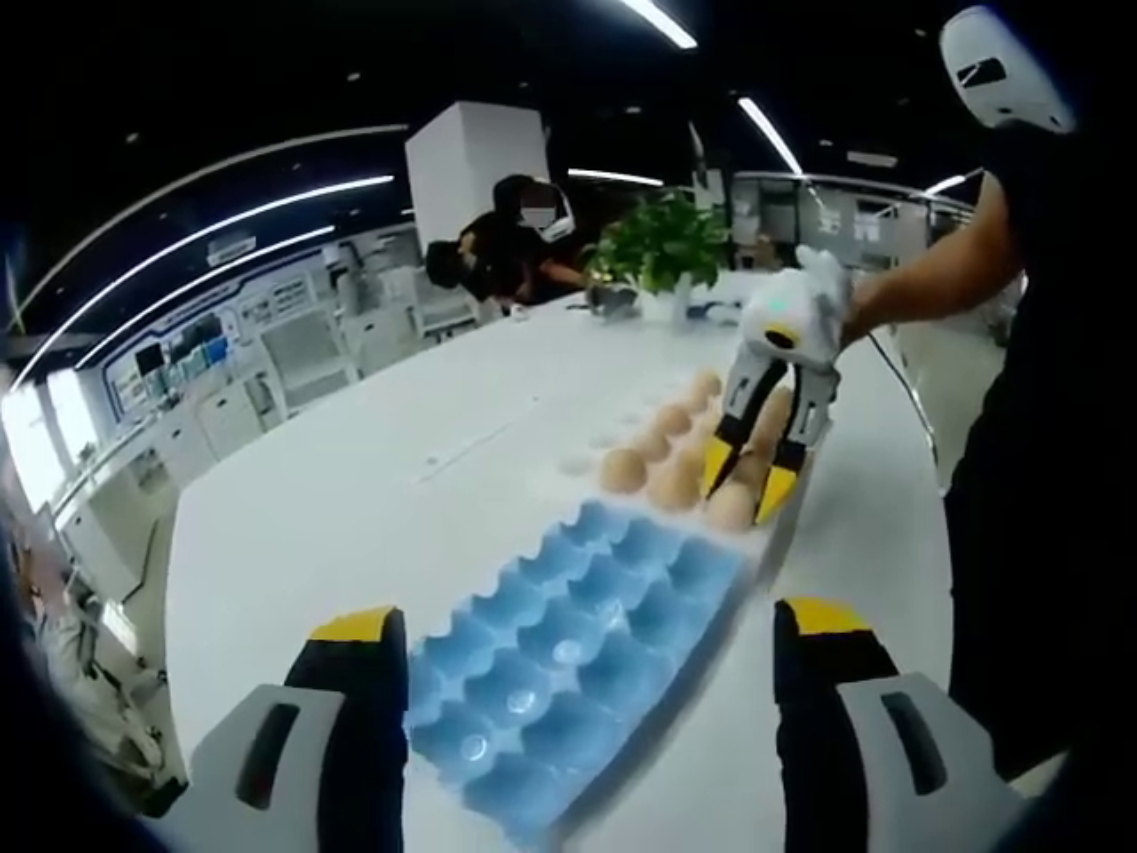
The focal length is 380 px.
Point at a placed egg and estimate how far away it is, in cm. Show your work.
Pixel: (622, 470)
Endpoints: (623, 448), (623, 493)
Apparent size = 493 - 448 = 45 px
True size ≈ 4.0 cm
Depth = focal length * true size / apparent size = 380 * 4.0 / 45 = 33.8 cm
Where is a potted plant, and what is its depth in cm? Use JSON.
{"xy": [665, 247], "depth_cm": 76.3}
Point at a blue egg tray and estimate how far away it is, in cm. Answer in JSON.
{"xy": [546, 670], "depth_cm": 19.2}
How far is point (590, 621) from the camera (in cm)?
22.3
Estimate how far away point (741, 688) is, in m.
0.18
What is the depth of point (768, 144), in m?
3.65
